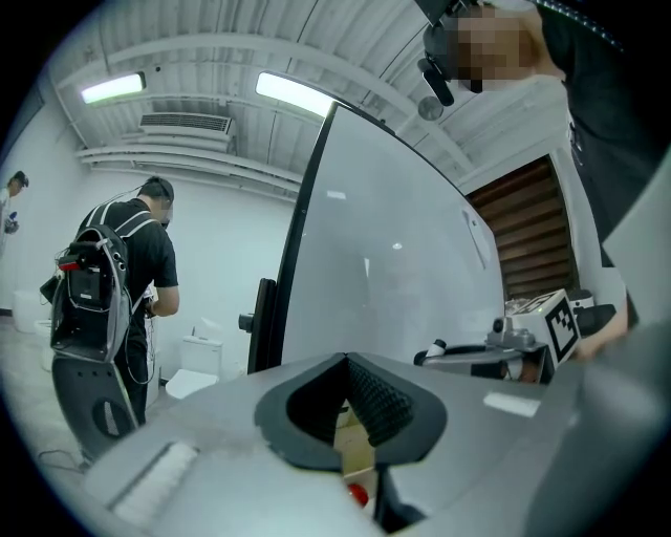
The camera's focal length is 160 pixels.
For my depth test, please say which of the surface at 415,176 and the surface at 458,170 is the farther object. The surface at 458,170, it's more distant.
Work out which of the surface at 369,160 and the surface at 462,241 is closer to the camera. It's the surface at 369,160.
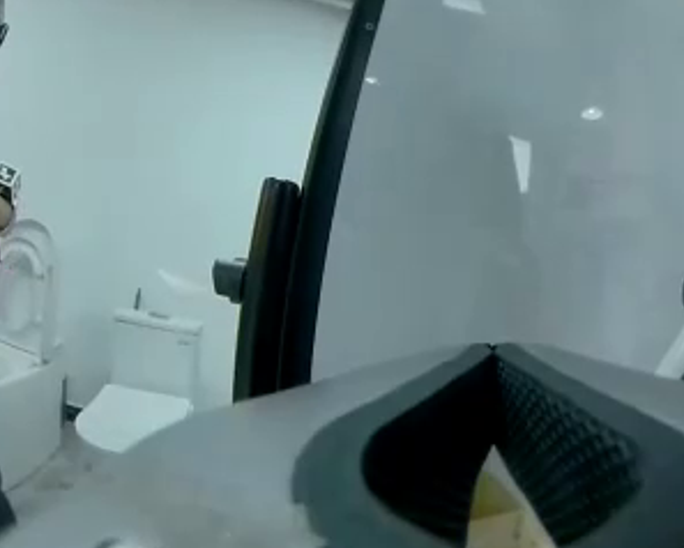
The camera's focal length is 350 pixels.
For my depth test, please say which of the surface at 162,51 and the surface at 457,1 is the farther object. The surface at 162,51, it's more distant.
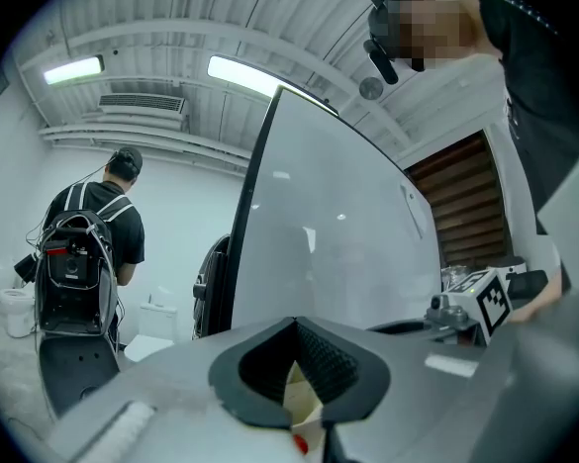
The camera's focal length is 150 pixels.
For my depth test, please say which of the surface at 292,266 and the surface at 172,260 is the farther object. The surface at 172,260, it's more distant.
